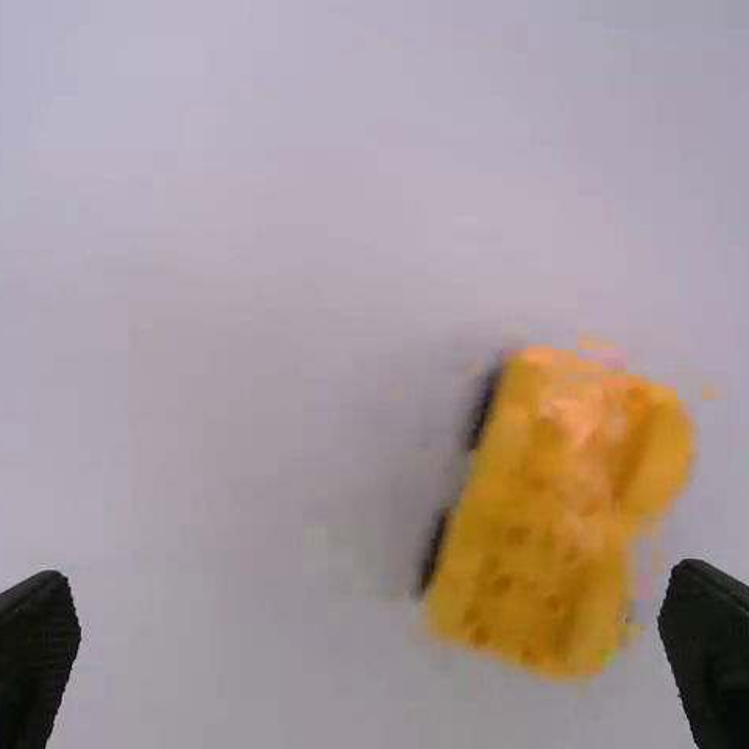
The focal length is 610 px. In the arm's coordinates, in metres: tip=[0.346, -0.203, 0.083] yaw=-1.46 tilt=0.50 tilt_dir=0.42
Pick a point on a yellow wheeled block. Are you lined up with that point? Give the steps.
Yellow wheeled block: pixel (582, 453)
Going straight down, the gripper lands at: (424, 488)
Gap right in the picture ≈ 0.048 m
Gap up in the picture ≈ 0.015 m
Picture right, in the arm's axes = (cos(yaw), sin(yaw)) = (cos(-1.46), sin(-1.46)) = (0.111, -0.994)
Picture up, in the arm's axes = (-sin(yaw), cos(yaw)) = (0.994, 0.111)
Move = gap right × picture right + gap up × picture up = 0.048 × (0.111, -0.994) + 0.015 × (0.994, 0.111) = (0.020, -0.046) m
Goal = tip + move = (0.346, -0.203) + (0.020, -0.046) = (0.366, -0.249) m
Distance to move = √(0.020² + (-0.046)²) = 0.050 m
Lined up (within 0.02 m)? 0.050 ≥ 0.02, so no
